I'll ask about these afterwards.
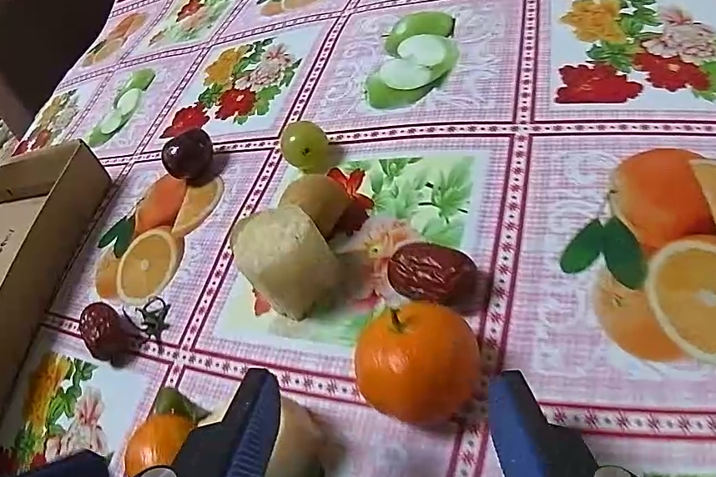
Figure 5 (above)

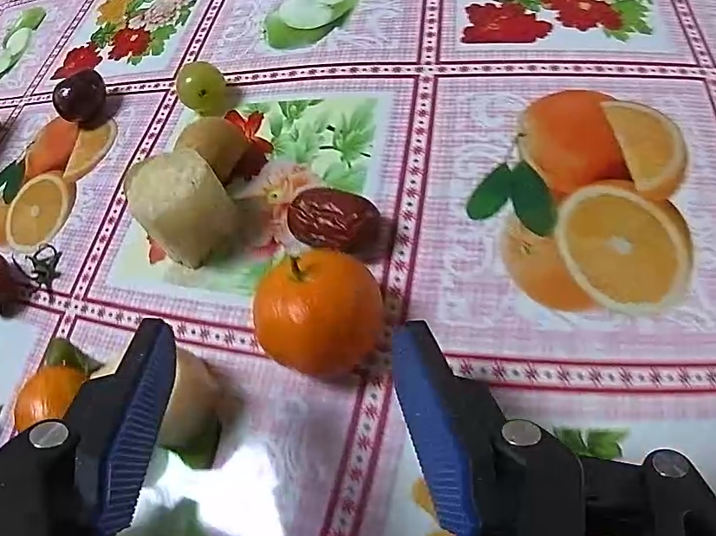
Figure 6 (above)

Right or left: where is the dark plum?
left

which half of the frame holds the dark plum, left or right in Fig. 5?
left

